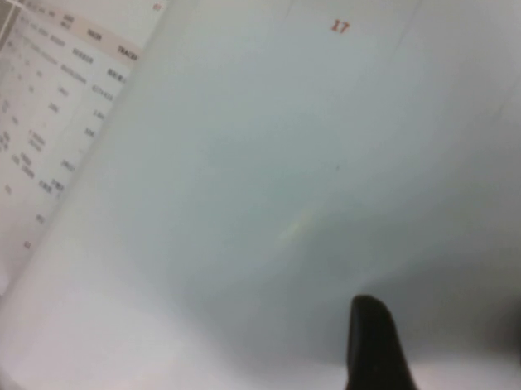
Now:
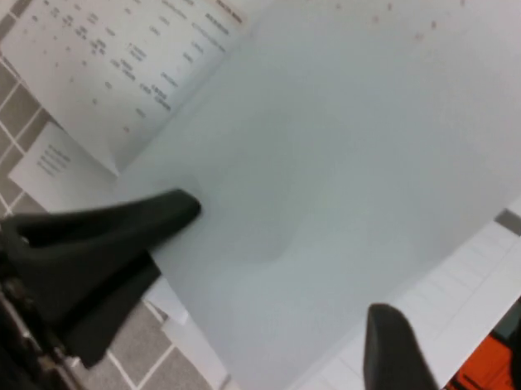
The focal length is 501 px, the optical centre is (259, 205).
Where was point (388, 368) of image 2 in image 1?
on the gripper
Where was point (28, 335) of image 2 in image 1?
out of view
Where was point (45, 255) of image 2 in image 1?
out of view
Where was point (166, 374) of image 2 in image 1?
out of view
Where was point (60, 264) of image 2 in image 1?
out of view
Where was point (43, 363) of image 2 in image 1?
out of view
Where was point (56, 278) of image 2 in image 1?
out of view
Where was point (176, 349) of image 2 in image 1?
out of view
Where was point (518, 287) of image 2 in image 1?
out of view
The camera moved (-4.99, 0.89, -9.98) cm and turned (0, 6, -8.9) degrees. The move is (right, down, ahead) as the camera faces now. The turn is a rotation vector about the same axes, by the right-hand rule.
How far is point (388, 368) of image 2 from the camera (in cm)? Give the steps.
Same point in image 1: it moves with the camera, so can't triangulate
Depth by eye ≈ 8.6 cm
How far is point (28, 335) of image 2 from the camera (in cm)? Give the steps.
Same point in image 1: out of view, so can't triangulate
Depth by eye ≈ 16.9 cm
